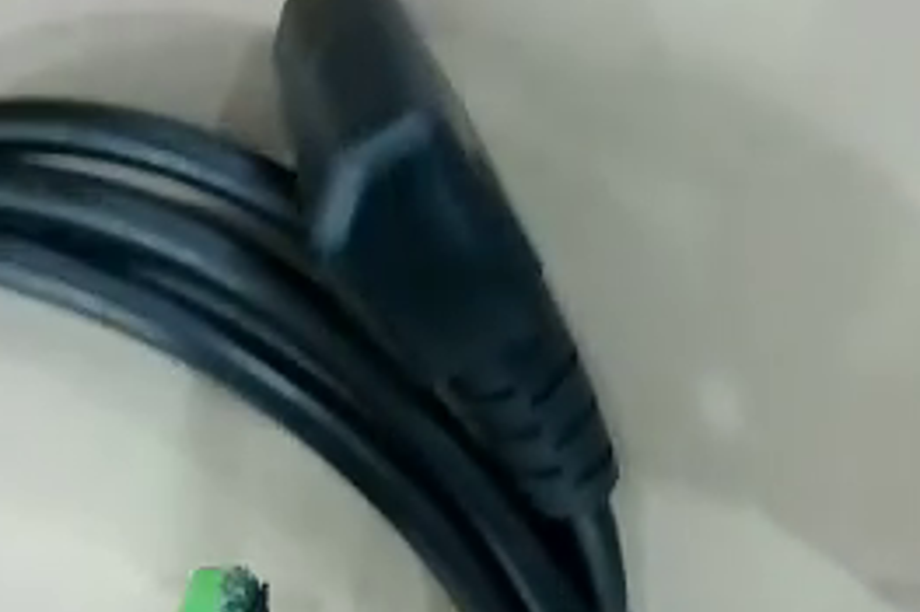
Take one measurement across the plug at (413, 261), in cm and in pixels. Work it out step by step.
Real span ~ 1.7 cm
Edge pixels: (345, 295), (515, 213)
Span in the image = sqrt((515 - 345)**2 + (295 - 213)**2) = 189 px
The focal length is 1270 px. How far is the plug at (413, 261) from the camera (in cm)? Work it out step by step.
Distance from the camera = focal length * real span / span in the image = 1270 * 1.7 / 189 = 11.4 cm
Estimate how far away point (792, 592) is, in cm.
15.5
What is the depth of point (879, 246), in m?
0.14
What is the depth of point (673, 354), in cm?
14.8
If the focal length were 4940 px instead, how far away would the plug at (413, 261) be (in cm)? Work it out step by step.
Distance from the camera = focal length * real span / span in the image = 4940 * 1.7 / 189 = 44.4 cm
